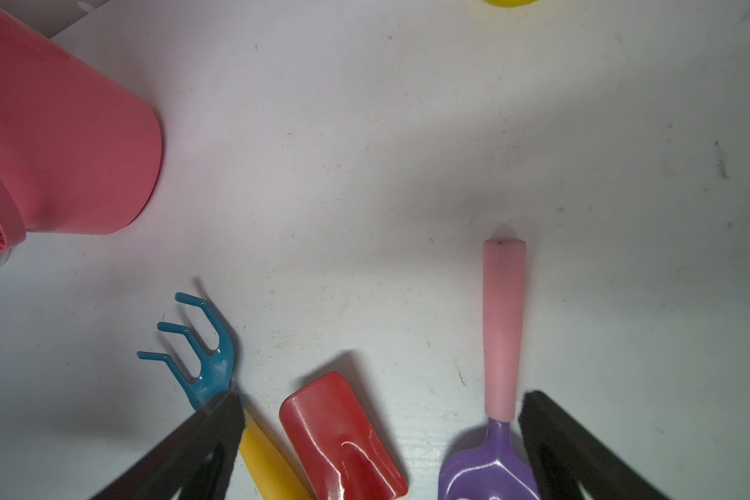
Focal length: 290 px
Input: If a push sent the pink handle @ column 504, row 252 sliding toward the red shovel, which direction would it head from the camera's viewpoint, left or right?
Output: left
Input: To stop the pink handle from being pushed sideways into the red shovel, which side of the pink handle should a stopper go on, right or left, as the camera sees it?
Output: left
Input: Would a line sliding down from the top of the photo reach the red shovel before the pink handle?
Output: no
